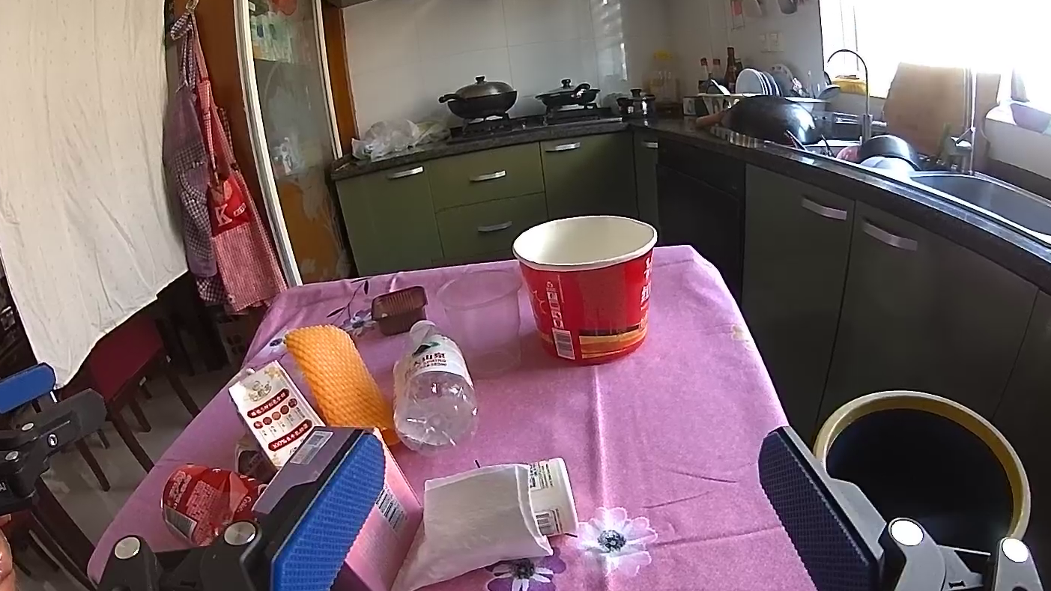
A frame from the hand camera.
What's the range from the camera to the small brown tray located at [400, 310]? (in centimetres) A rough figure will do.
About 52 centimetres from the camera.

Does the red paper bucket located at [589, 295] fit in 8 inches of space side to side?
Yes.

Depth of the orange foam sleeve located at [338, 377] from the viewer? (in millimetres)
About 339 millimetres from the camera.

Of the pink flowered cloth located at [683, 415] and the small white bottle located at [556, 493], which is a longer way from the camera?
That would be the pink flowered cloth.

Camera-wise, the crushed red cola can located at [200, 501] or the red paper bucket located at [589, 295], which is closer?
Should be the crushed red cola can.

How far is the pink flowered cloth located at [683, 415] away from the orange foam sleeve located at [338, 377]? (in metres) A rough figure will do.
Approximately 0.28 metres.

